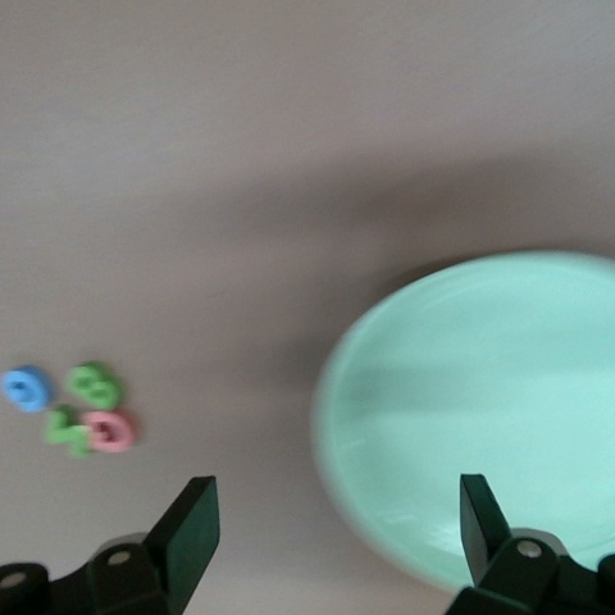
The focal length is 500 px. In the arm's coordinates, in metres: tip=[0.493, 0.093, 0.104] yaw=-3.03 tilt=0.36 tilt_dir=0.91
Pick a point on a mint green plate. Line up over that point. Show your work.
Mint green plate: at (565, 377)
Where the gripper would land: (397, 355)
Error right in the image ≈ 0.084 m
Error up in the image ≈ -0.004 m
Image right, in the arm's axes = (cos(yaw), sin(yaw)) = (cos(-3.03), sin(-3.03)) = (-0.994, -0.111)
Image up, in the arm's axes = (-sin(yaw), cos(yaw)) = (0.111, -0.994)
Move = error right × image right + error up × image up = 0.084 × (-0.994, -0.111) + (-0.004) × (0.111, -0.994) = (-0.084, -0.005) m
Target = tip + move = (0.493, 0.093) + (-0.084, -0.005) = (0.409, 0.088) m
Distance to move = √((-0.084)² + (-0.005)²) = 0.084 m
Lined up to begin with (within 0.02 m)? 0.084 ≥ 0.02, so no
